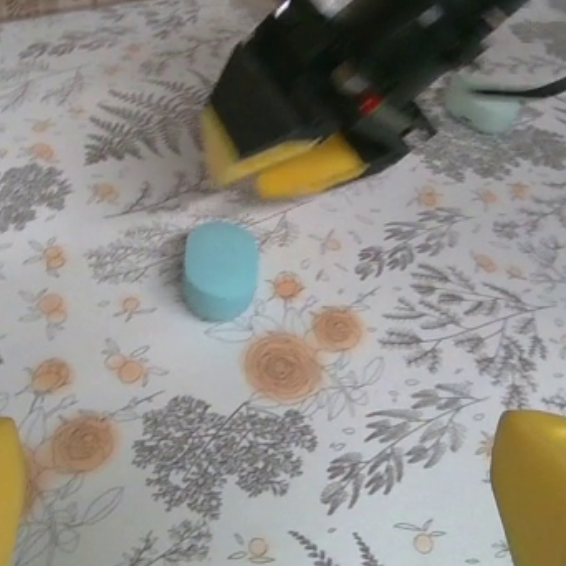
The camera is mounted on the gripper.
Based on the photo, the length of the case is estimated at 5.9 centimetres.
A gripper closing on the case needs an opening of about 4.1 centimetres.
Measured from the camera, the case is 34.9 centimetres away.
